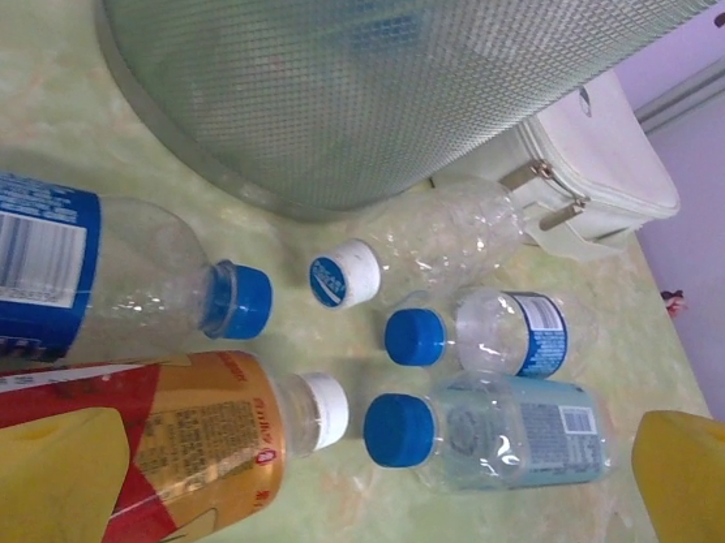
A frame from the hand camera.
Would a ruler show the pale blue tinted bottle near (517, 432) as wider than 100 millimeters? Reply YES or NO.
NO
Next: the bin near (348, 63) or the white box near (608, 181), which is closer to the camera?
Should be the bin.
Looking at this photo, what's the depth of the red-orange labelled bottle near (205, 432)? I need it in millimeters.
Estimated at 149 millimeters.
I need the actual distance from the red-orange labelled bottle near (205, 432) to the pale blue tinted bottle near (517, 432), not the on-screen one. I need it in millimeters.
roughly 158 millimeters
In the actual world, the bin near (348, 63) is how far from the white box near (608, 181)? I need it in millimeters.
Best guess: 262 millimeters.
